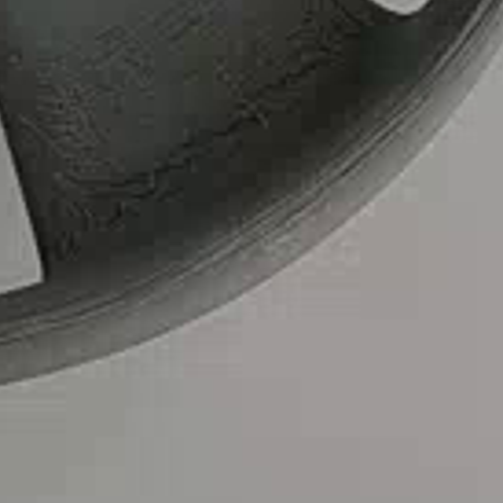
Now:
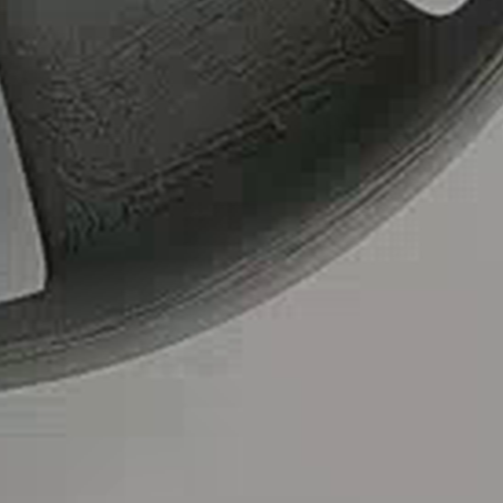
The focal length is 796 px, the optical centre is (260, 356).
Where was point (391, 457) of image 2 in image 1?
[305, 459]
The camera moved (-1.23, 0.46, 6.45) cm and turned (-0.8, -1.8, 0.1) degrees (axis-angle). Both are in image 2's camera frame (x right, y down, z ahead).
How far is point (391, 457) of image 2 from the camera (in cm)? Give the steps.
Match in image 1: (305, 459)
Lens distortion: small
Corrected for the turn = (305, 459) rotated by (0.8, 1.8, -0.1) degrees = (330, 448)
Disparity in x = 330 − 391 = -61 px
Pixels from centre = 330 − 260 = 70 px
Depth = (focal length × move right − pixels from centre × move ahead) ÷ disparity = (796 × (-1.23) − 70 × 6.45) ÷ (-61) = (-979.08 − 451.5) ÷ (-61) = -1430.58 ÷ (-61) = 23.5 cm
